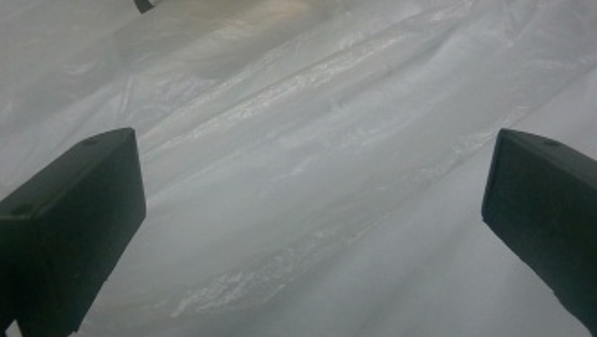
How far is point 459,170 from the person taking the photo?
5.79 inches

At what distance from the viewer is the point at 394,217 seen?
13.6 centimetres

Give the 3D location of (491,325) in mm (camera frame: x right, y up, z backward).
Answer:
(57, -46, -118)

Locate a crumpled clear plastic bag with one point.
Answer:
(293, 123)

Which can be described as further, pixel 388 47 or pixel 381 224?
pixel 388 47

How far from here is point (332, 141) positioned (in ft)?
0.512

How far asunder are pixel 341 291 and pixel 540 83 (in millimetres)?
134

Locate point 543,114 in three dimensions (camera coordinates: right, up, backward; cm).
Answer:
(10.3, 2.3, -16.6)

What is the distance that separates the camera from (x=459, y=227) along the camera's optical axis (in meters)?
0.135

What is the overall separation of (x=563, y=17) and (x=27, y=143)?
27.5 centimetres

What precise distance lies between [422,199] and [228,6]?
0.160 meters

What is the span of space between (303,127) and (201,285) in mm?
73

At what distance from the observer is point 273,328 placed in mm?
118

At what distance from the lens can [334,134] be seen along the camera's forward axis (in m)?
0.158

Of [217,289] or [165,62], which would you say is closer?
[217,289]

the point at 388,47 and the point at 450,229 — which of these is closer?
the point at 450,229

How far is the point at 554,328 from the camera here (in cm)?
11.8

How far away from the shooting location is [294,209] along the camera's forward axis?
0.457 ft
